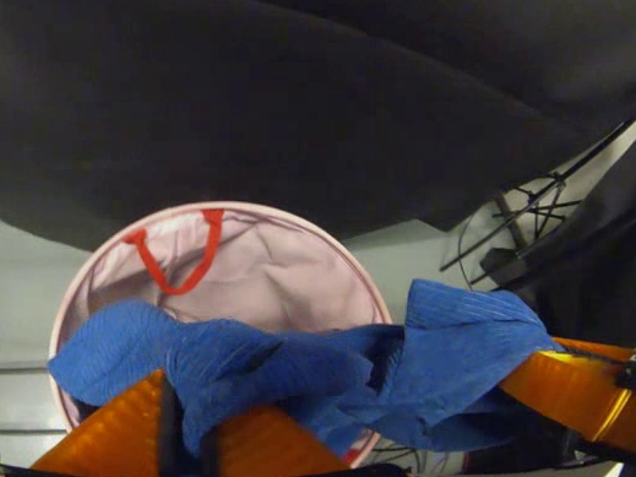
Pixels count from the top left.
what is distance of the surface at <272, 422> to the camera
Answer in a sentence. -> The surface at <272, 422> is at a depth of 11.4 cm.
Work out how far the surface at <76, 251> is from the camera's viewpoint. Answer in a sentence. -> The surface at <76, 251> sits 77.8 cm from the camera.
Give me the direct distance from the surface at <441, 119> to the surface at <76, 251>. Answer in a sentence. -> In the real scene, the surface at <441, 119> and the surface at <76, 251> are separated by 81.2 cm, point to point.
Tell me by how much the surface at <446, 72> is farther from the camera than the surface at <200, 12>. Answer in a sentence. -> The front-to-back separation from the surface at <200, 12> back to the surface at <446, 72> is 12.7 cm.
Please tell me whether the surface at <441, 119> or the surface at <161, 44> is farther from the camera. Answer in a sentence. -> In this photo, of the surface at <441, 119> and the surface at <161, 44>, the more distant one is the surface at <441, 119>.
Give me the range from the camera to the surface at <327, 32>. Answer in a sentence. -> Relative to the camera, the surface at <327, 32> sits at a depth of 37.7 cm.
